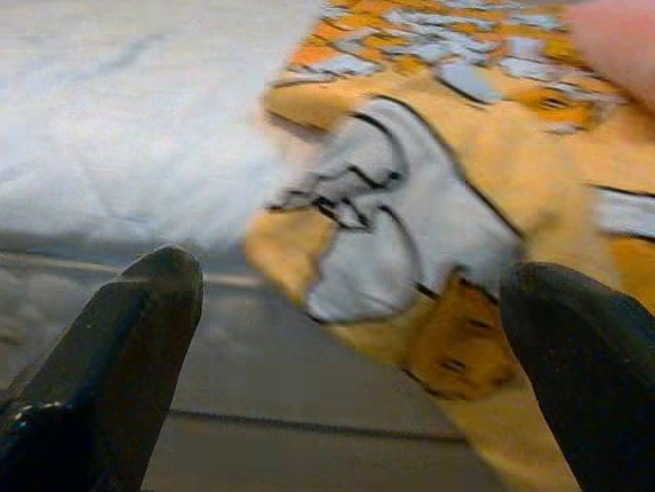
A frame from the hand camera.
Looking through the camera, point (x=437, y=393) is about 48 cm away.
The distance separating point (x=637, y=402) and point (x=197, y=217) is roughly 42 cm.
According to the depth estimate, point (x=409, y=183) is 40 cm from the camera.
